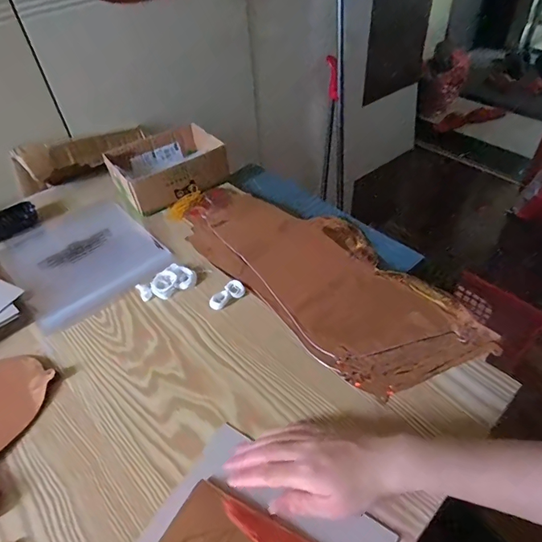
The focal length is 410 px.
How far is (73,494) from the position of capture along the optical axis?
0.400 metres

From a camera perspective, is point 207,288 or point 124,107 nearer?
point 207,288

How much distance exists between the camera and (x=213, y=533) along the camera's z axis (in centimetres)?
35.6

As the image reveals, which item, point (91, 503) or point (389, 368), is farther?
point (389, 368)

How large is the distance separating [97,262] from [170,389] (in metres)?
0.276

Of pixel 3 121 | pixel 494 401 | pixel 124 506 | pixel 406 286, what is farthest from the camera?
pixel 3 121

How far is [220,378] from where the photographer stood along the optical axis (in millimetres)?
478

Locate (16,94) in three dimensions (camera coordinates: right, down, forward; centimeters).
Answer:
(-44.0, -30.4, 70.7)

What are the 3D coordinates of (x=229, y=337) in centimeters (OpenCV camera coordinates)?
(-5.2, 8.5, 52.0)

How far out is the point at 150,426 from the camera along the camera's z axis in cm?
44.2

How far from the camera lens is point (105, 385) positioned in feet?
1.574

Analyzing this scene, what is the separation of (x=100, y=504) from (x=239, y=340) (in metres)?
0.221

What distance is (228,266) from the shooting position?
60.4 cm

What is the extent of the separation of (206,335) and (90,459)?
182mm

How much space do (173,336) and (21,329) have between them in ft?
0.704

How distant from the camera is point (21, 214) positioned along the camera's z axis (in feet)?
2.316

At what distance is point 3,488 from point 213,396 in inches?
8.71

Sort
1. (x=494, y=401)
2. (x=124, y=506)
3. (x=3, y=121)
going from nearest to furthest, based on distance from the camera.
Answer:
(x=124, y=506) → (x=494, y=401) → (x=3, y=121)

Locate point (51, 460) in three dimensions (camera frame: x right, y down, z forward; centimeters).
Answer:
(-22.8, 19.7, 42.5)

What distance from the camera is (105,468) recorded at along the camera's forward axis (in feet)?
1.365

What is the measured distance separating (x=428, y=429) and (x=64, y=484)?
0.373 meters

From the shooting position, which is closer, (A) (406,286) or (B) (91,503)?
(B) (91,503)

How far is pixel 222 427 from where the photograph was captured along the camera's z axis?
0.436 m
